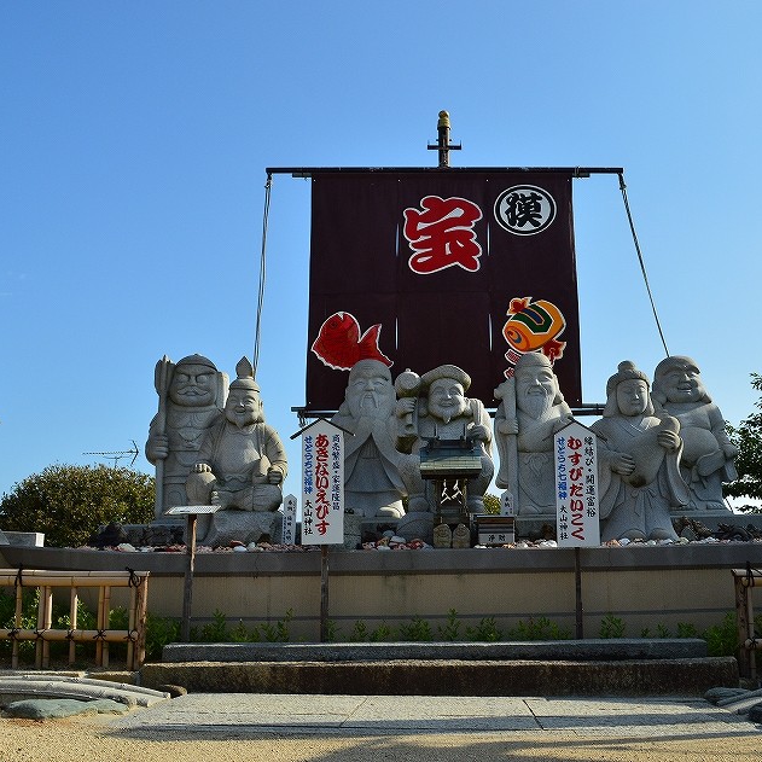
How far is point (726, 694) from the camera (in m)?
7.137
